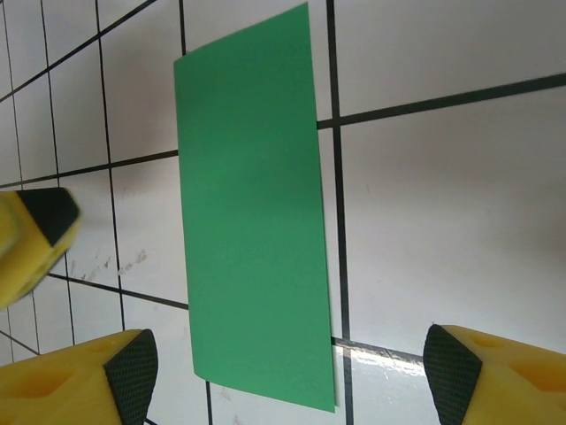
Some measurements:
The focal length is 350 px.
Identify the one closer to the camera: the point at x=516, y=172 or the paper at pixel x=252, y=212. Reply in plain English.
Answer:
Between the paper at pixel x=252, y=212 and the point at x=516, y=172, the nearer to the camera turns out to be the point at x=516, y=172.
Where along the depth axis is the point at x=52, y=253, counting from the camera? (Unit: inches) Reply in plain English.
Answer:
Seen from the camera, the point at x=52, y=253 lies at a depth of 6 inches.
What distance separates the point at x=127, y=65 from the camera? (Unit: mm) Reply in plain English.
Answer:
The point at x=127, y=65 is at a depth of 246 millimeters.
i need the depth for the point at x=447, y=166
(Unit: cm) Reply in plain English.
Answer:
From the viewpoint of this photo, the point at x=447, y=166 is 13 centimeters away.
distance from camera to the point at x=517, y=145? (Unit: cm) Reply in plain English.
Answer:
The point at x=517, y=145 is at a depth of 11 centimeters.
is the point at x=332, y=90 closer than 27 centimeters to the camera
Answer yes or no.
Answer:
Yes.
